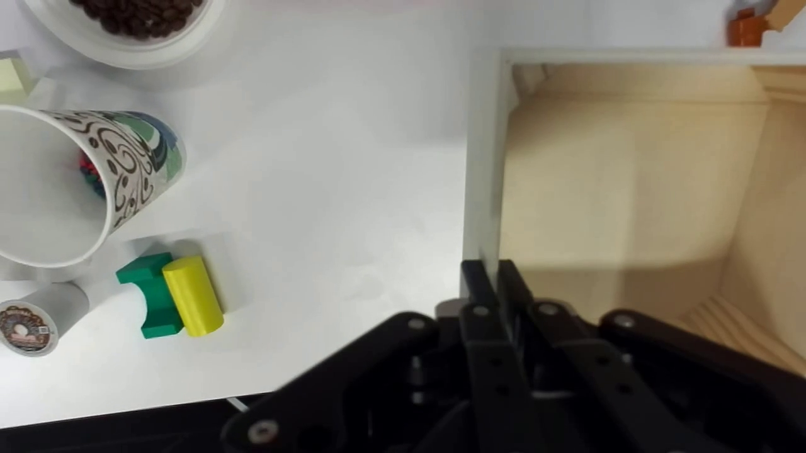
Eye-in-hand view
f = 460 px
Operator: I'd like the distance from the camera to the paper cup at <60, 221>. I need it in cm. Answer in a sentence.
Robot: The z-distance from the camera to the paper cup at <60, 221> is 29.5 cm.
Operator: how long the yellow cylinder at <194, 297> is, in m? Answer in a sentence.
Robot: The real-world length of the yellow cylinder at <194, 297> comes to approximately 0.064 m.
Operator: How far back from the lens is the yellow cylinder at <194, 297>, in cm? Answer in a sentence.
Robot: The yellow cylinder at <194, 297> sits 36.1 cm from the camera.
